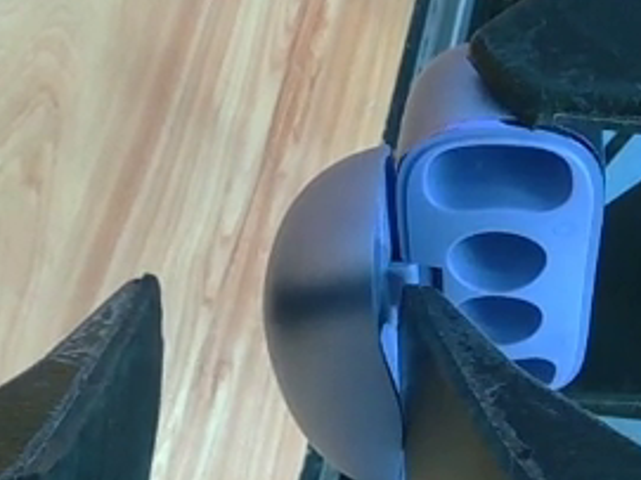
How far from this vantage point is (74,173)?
12.99 inches

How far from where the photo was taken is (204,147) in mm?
377

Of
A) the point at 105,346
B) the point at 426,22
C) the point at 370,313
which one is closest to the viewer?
the point at 105,346

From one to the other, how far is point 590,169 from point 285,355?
5.0cm

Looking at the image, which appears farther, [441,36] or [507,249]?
[441,36]

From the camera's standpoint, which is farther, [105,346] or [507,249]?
[507,249]

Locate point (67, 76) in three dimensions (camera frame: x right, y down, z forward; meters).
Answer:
(-0.083, -0.053, 0.329)

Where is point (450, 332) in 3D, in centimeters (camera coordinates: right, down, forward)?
(1.5, 1.1, 12.0)

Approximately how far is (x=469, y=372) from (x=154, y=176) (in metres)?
0.264

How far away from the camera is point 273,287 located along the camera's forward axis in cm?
14.6

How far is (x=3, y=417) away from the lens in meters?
0.093

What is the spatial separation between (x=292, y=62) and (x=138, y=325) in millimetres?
311

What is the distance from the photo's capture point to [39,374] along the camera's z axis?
4.10 inches

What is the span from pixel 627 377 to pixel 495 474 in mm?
102

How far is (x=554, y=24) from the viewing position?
0.126 metres

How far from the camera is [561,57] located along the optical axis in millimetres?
123

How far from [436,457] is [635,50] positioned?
0.055 metres

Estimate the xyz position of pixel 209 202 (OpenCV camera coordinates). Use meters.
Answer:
(-0.041, -0.014, 0.377)

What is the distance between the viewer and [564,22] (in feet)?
0.415

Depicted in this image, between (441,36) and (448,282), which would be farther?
(441,36)

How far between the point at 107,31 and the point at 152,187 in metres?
0.056

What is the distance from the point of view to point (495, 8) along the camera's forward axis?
534mm

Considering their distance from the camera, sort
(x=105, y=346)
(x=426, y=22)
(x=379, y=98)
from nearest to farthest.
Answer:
(x=105, y=346) < (x=379, y=98) < (x=426, y=22)
